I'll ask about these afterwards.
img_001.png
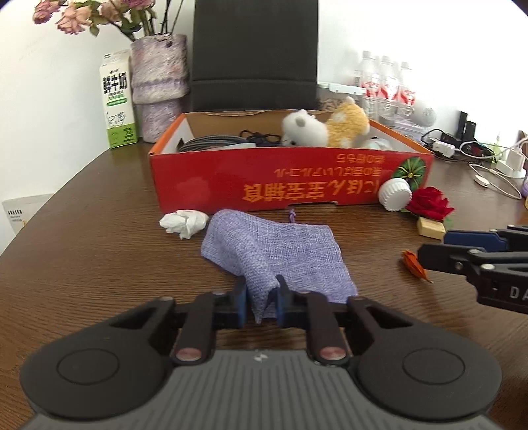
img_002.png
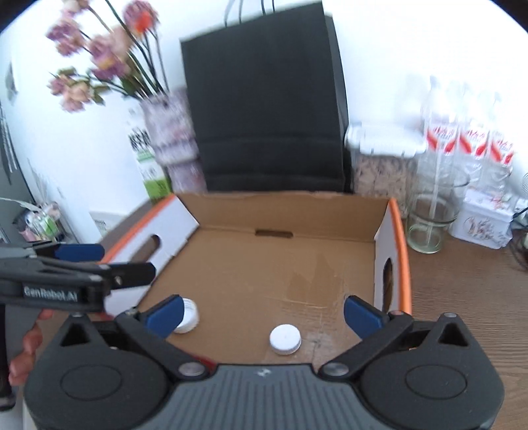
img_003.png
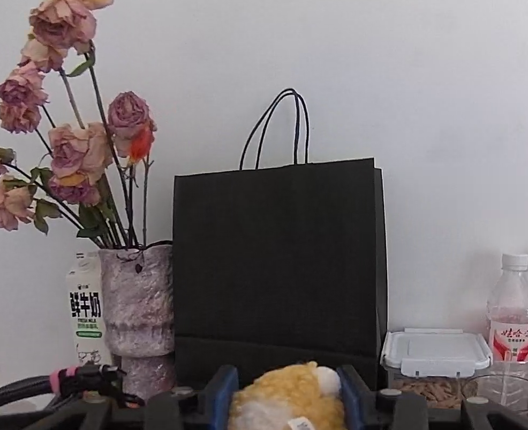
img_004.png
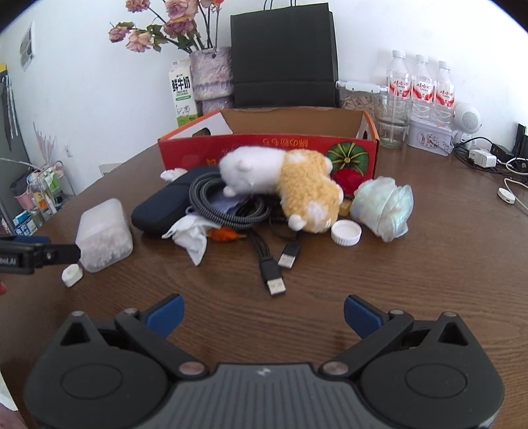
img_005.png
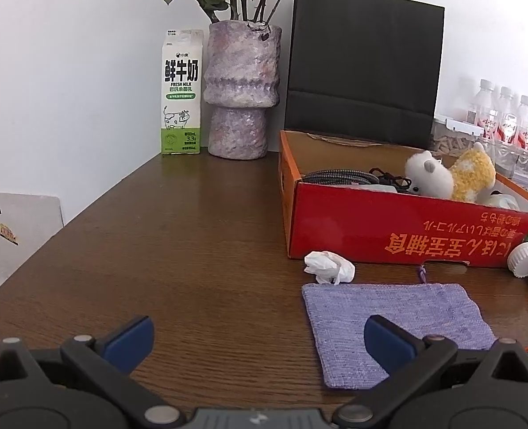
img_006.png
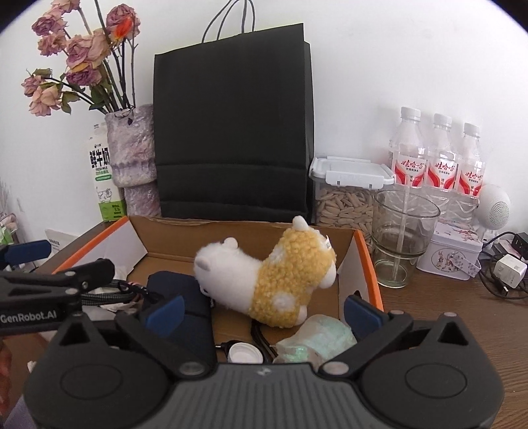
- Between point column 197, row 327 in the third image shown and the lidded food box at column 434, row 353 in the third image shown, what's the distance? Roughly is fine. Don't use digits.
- Two hundred seventy-nine millimetres.
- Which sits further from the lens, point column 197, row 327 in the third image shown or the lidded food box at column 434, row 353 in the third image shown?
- Point column 197, row 327 in the third image shown.
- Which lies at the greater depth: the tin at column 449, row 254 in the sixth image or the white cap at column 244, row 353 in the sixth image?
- The tin.
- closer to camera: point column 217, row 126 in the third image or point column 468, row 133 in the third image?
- Point column 468, row 133 in the third image.
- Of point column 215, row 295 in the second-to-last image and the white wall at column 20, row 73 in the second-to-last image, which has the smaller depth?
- Point column 215, row 295 in the second-to-last image.
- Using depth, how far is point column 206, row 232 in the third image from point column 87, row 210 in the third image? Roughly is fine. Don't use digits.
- One hundred ninety-five millimetres.
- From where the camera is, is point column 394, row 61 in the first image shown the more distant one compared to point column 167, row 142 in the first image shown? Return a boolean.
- True
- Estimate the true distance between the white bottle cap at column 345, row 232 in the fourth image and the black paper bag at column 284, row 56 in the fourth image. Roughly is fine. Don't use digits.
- Four hundred seventy-one millimetres.
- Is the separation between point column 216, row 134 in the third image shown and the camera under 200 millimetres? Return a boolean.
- False
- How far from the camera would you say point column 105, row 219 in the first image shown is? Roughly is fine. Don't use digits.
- Two hundred forty-seven millimetres.
